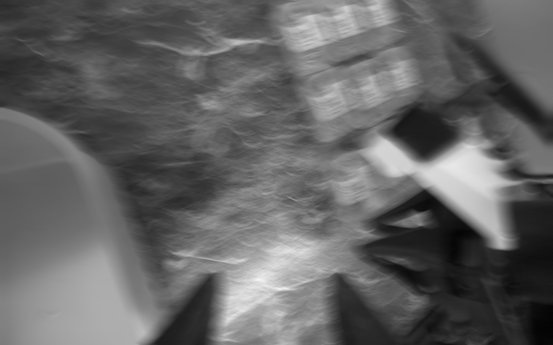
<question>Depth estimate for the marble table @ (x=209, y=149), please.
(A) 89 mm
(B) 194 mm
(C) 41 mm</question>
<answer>B</answer>
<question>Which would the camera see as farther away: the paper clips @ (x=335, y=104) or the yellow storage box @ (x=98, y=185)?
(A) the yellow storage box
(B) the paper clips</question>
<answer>B</answer>
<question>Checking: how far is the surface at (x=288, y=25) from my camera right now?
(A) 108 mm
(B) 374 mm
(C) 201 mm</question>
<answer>C</answer>
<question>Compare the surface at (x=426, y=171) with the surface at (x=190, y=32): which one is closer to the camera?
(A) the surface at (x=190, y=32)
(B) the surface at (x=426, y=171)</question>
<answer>B</answer>
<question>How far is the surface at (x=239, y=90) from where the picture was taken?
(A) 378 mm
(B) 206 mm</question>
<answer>B</answer>
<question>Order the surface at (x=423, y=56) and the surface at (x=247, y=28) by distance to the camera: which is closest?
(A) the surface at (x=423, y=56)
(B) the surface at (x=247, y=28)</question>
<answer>B</answer>
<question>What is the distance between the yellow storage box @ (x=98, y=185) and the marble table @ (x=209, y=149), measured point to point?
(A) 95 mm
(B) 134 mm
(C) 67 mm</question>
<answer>A</answer>
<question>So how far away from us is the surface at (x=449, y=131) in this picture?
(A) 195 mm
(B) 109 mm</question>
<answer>B</answer>
